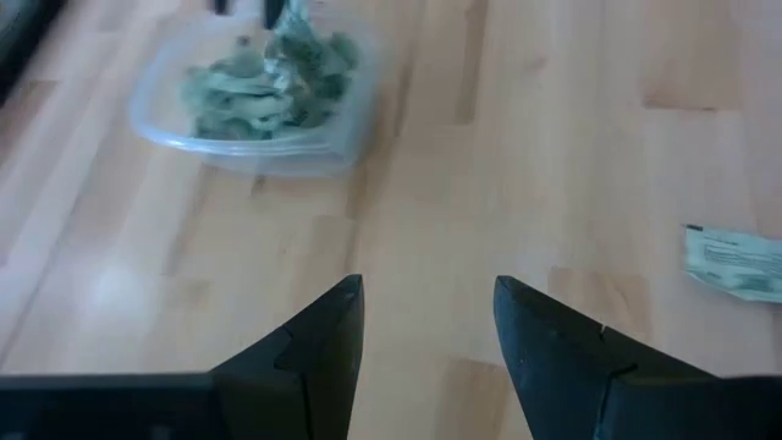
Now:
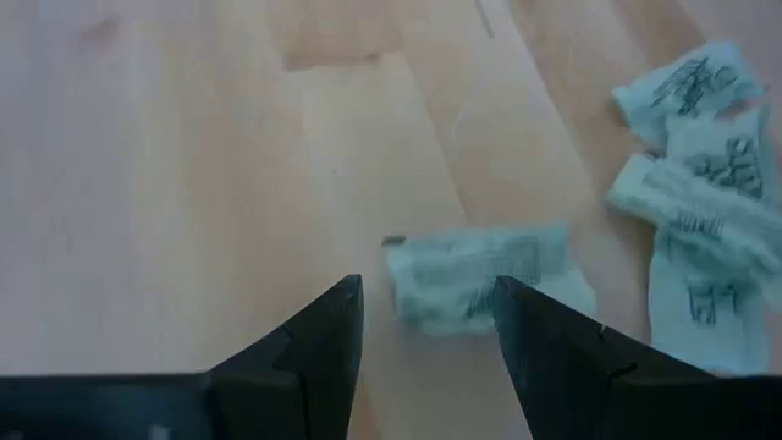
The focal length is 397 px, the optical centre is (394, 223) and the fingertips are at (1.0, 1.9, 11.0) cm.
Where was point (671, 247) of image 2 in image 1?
out of view
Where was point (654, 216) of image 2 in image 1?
out of view
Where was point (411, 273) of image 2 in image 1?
[703, 251]
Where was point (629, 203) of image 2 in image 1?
out of view
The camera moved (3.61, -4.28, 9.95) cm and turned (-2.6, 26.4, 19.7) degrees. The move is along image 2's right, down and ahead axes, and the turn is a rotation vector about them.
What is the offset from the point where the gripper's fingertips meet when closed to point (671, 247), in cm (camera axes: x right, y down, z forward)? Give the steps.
Match in image 1: out of view, so can't triangulate
Depth by eye: about 11.9 cm
Right of the camera = (x - centre x) * depth / focal length = (671 - 394) * 11.9 / 397 = 8.3 cm
Down from the camera = (y - centre y) * depth / focal length = (247 - 223) * 11.9 / 397 = 0.7 cm
From the fingertips = (right, down, depth) - fingertips = (8.3, 0.7, 11.9) - (1.0, 1.9, 11.0) = (7.3, -1.2, 0.9) cm
Is that point where the fingertips would close? no
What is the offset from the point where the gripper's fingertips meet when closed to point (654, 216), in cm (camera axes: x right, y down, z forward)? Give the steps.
Match in image 1: out of view, so can't triangulate
Depth by eye: about 12.0 cm
Right of the camera = (x - centre x) * depth / focal length = (654 - 394) * 12.0 / 397 = 7.9 cm
Down from the camera = (y - centre y) * depth / focal length = (216 - 223) * 12.0 / 397 = -0.2 cm
From the fingertips = (right, down, depth) - fingertips = (7.9, -0.2, 12.0) - (1.0, 1.9, 11.0) = (6.9, -2.1, 1.0) cm
Is that point where the fingertips would close? no
